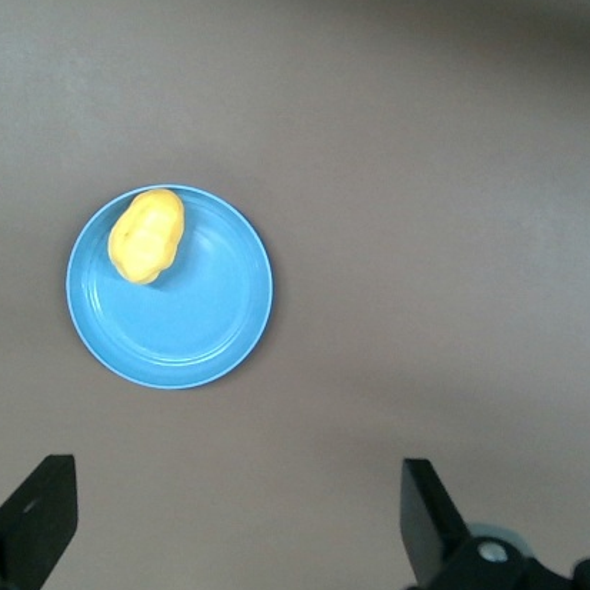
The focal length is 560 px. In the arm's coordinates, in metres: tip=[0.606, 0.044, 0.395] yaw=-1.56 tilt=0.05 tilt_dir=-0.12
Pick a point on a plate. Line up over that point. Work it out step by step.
Plate: pixel (206, 332)
Spot straight below the gripper: (263, 304)
Error right in the image: about -0.057 m
Error up in the image: about -0.027 m
Image right, in the arm's axes = (cos(yaw), sin(yaw)) = (cos(-1.56), sin(-1.56)) = (0.011, -1.000)
Image up, in the arm's axes = (-sin(yaw), cos(yaw)) = (1.000, 0.011)
Move = error right * image right + error up * image up = -0.057 * (0.011, -1.000) + (-0.027) * (1.000, 0.011) = (-0.028, 0.057) m
New position = tip + move = (0.606, 0.044) + (-0.028, 0.057) = (0.578, 0.101) m
Distance to move = sqrt((-0.028)^2 + 0.057^2) = 0.064 m
Lined up to begin with (within 0.02 m)? 0.064 >= 0.02, so no
